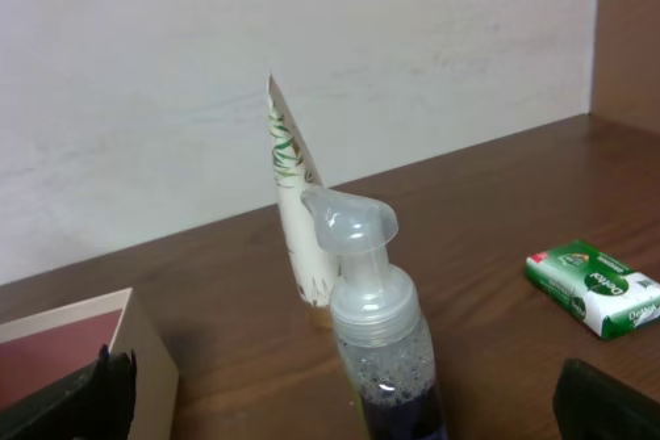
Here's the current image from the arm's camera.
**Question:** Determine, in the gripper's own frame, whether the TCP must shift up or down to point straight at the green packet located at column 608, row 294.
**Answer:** Down

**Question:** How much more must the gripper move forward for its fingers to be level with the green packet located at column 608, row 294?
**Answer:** 18.4 centimeters

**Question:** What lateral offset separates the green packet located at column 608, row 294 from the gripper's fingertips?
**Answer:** Right by 18.6 centimeters

